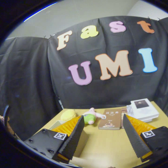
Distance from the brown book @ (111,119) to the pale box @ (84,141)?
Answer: 306 millimetres
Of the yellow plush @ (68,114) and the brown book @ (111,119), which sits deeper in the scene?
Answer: The yellow plush
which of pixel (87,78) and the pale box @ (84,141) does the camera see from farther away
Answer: Pixel (87,78)
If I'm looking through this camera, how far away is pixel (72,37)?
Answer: 925 millimetres
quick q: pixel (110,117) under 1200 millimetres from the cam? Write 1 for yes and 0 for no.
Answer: 1
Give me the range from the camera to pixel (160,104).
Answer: 517 millimetres
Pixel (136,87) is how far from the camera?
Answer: 684 millimetres
